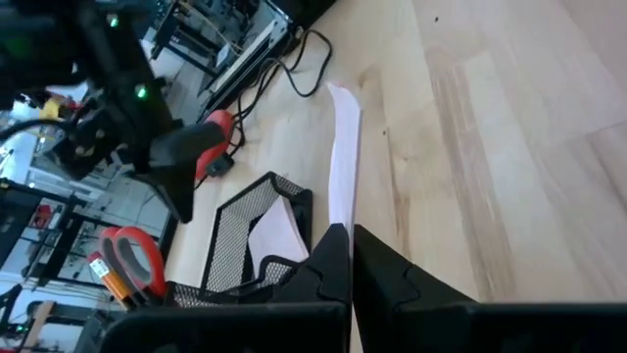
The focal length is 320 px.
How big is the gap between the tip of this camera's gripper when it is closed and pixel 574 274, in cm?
12.0

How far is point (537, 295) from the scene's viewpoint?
15.5 cm

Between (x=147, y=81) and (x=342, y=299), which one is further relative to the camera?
(x=147, y=81)

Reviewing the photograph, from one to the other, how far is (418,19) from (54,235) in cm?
298.2

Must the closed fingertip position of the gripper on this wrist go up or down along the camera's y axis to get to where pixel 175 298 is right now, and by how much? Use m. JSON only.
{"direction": "down", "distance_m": 0.073}

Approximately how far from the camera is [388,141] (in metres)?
0.278

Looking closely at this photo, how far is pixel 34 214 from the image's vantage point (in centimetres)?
229.3

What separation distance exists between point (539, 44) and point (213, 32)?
4852 mm

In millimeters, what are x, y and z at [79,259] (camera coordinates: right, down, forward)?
(-1948, 652, 2591)

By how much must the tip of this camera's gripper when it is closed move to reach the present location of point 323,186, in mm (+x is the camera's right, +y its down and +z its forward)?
(-2, -13, 212)

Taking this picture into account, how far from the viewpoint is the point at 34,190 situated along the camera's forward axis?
2.309m

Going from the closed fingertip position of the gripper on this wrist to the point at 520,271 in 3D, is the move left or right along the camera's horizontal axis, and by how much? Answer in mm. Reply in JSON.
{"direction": "right", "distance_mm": 97}

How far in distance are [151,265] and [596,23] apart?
0.325 meters

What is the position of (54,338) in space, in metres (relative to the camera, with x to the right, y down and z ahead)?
(-1.964, 1.189, 2.359)

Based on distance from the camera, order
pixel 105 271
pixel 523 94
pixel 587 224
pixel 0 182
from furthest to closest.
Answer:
pixel 0 182 > pixel 105 271 > pixel 523 94 > pixel 587 224

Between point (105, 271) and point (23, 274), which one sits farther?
point (23, 274)

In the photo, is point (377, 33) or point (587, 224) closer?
point (587, 224)

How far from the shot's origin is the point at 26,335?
6.893 feet

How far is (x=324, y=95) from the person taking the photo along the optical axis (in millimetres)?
397

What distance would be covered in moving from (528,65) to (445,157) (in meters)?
0.079

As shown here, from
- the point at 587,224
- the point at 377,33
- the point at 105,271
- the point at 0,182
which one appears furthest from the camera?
the point at 0,182

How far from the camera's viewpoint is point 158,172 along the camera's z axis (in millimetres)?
291

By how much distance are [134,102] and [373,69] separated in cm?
23.5

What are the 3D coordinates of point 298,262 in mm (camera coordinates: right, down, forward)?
(-16, 73, 281)

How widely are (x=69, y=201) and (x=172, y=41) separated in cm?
256.5

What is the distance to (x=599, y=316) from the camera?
0.113 feet

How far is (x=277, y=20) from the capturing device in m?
0.597
